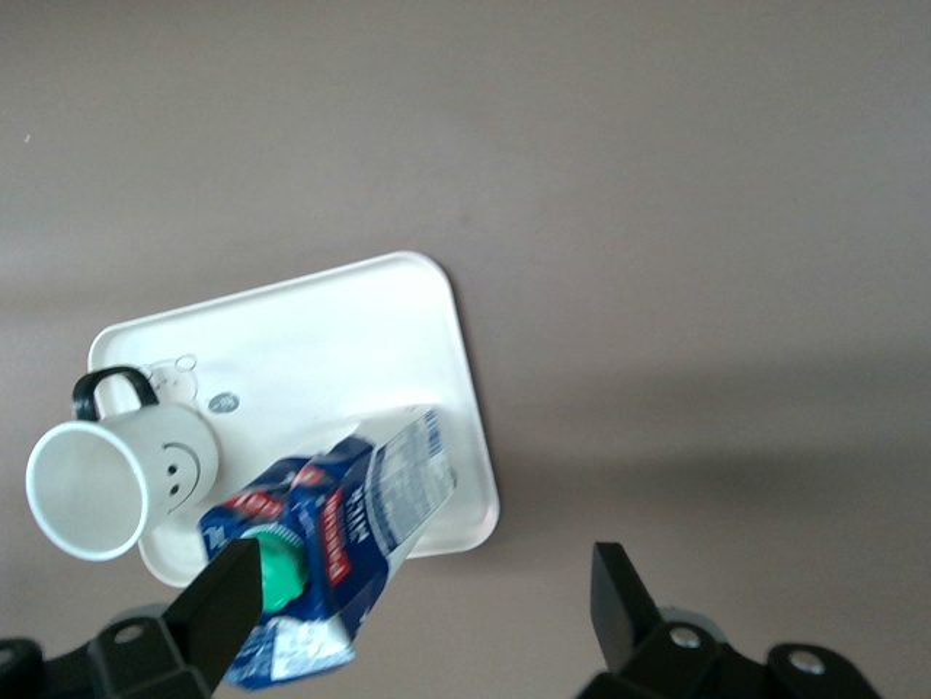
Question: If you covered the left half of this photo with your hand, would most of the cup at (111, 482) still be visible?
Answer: No.

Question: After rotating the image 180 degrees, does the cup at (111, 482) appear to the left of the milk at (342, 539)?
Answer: No.

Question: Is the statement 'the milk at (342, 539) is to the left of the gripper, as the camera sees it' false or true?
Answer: True.

